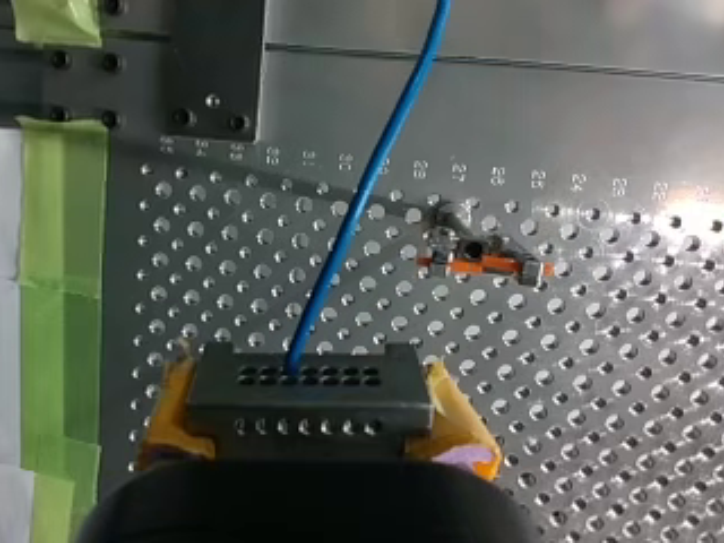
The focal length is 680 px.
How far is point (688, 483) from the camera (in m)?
0.372
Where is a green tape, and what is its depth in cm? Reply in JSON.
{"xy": [41, 28], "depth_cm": 37.4}
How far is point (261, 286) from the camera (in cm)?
38.6
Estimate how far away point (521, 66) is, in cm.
34.5
